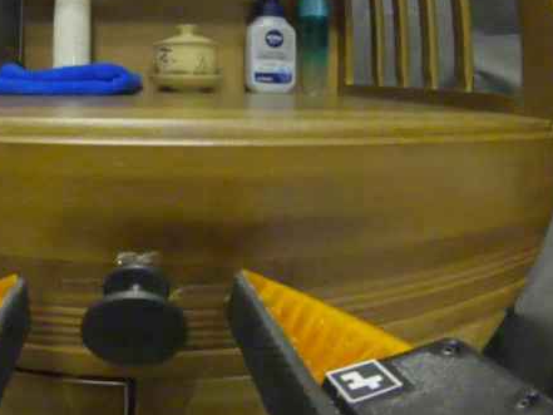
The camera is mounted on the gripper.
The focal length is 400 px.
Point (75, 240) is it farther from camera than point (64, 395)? Nope.
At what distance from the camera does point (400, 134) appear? ~6.5 inches.
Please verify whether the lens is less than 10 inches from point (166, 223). Yep.
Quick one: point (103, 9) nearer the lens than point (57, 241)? Nope.
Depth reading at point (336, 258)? ~6.9 inches.
